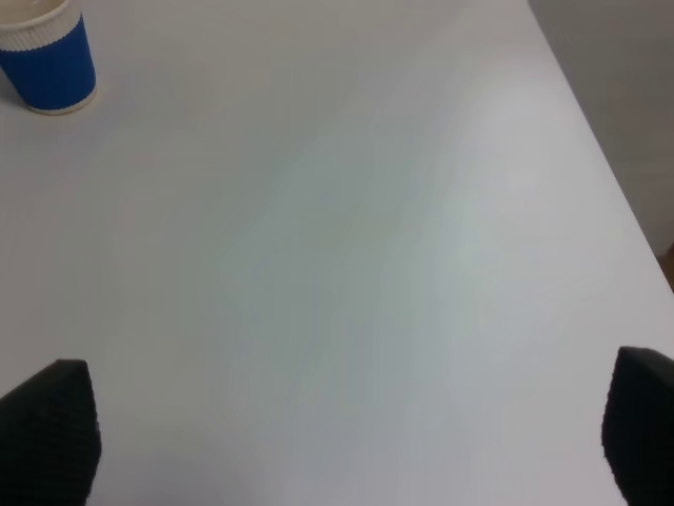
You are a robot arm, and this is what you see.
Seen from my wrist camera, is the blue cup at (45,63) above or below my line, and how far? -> 2.6 centimetres up
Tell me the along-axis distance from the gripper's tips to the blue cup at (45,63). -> 38.6 centimetres
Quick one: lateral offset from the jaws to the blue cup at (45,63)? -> 21.3 centimetres to the left
